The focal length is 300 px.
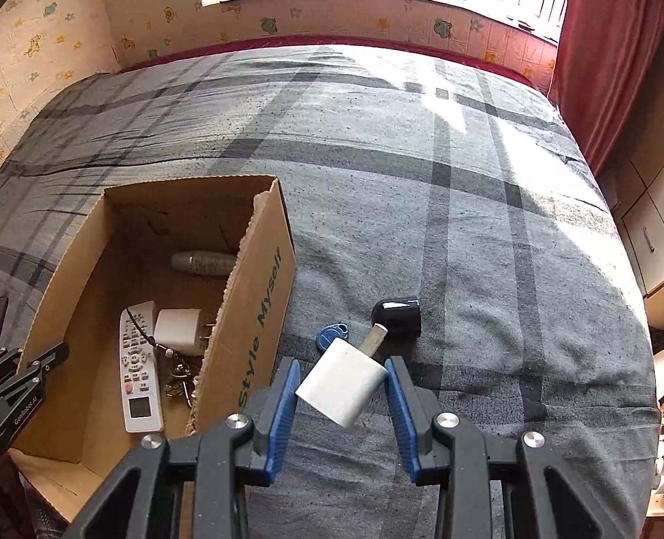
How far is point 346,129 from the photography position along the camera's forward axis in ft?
1.48

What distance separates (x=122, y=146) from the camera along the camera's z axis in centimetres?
49.6

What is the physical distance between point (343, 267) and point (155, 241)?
0.23 metres

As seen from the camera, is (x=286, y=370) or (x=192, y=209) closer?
(x=286, y=370)

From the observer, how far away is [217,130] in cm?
47.1

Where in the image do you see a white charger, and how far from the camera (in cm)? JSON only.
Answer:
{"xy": [343, 383], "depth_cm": 10.5}

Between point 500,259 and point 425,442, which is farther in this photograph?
point 500,259

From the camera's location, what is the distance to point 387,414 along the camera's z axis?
0.740 feet

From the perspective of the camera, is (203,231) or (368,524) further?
(203,231)

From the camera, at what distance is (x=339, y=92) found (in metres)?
0.53

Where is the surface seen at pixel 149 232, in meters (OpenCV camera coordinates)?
(-0.212, -0.047, 0.297)

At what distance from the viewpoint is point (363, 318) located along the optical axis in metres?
0.28

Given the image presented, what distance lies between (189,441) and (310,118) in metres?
0.51

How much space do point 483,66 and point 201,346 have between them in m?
1.18

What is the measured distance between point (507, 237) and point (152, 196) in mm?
408

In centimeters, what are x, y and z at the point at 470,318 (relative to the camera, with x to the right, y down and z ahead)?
(13.7, 4.8, 26.8)

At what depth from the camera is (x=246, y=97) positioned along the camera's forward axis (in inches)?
21.28

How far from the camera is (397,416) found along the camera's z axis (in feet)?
0.30
